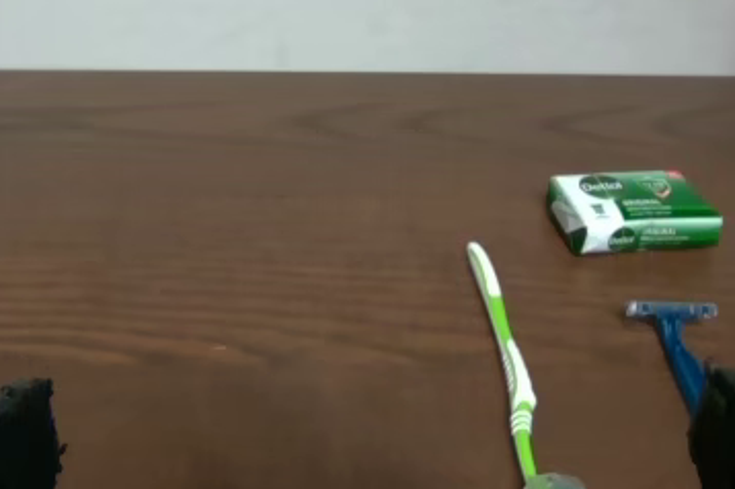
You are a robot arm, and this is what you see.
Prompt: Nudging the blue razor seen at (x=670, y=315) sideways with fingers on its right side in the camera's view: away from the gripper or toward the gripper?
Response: toward the gripper

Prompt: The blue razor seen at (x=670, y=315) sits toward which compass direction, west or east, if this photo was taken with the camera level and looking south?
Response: west

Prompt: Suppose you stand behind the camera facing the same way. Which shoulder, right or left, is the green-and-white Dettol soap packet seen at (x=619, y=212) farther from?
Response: left

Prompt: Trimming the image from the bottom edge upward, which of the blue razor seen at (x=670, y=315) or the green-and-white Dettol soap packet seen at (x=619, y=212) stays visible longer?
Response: the green-and-white Dettol soap packet

